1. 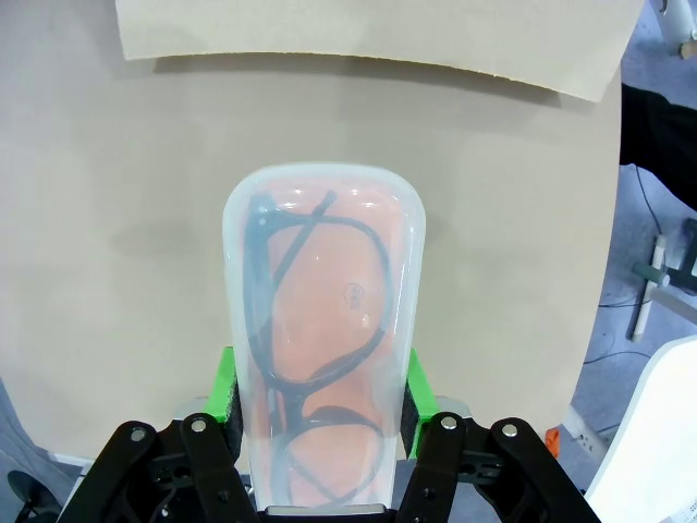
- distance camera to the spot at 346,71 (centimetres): 24
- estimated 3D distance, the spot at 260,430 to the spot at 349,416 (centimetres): 3
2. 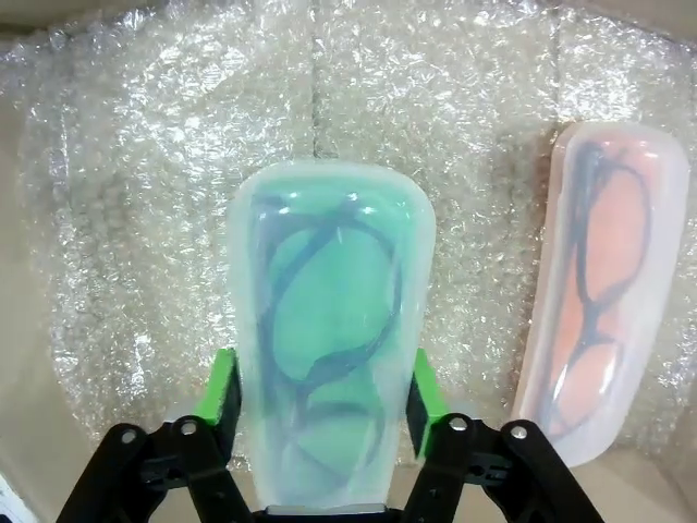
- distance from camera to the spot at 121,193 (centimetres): 15
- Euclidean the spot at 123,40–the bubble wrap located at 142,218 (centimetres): 8
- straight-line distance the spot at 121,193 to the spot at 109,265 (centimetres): 4
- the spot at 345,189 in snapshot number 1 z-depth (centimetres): 11
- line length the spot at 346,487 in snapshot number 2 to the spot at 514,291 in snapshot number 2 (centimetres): 11
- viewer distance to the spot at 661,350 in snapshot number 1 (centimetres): 40
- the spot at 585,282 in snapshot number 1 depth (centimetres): 32
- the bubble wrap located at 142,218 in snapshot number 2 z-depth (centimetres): 16
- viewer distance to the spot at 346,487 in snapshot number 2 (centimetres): 13
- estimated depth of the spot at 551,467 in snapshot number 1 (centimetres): 8
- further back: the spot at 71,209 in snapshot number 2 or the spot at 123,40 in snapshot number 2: spot at 71,209 in snapshot number 2
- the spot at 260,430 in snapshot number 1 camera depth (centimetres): 12
